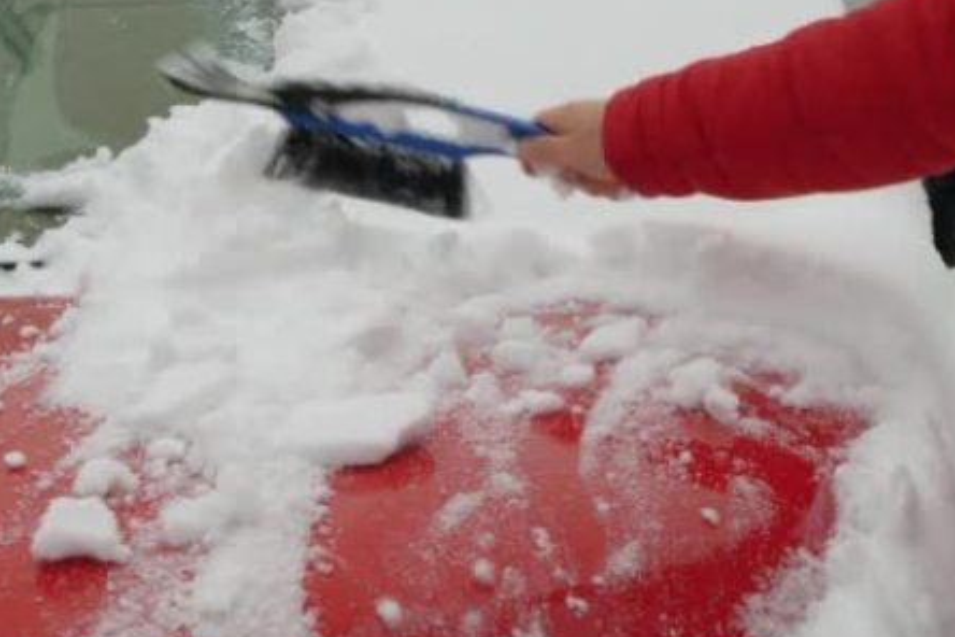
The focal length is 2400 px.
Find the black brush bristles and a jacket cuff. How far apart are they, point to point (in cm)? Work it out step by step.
Black brush bristles: pixel (373, 171), depth ≈ 250.4 cm
Jacket cuff: pixel (642, 140), depth ≈ 235.5 cm
Offset across the image ≈ 26.8 cm
Depth offset = 250.4 − 235.5 = 14.9 cm
Total distance = √(offset across the image² + depth offset²) = √(26.8² + 14.9²) = 30.7 cm
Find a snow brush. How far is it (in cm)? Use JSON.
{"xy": [364, 136], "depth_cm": 251.2}
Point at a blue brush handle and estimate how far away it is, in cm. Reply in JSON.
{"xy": [424, 138], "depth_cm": 249.3}
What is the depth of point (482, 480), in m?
2.006
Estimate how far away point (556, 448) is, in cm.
205.1
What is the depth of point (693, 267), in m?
2.346
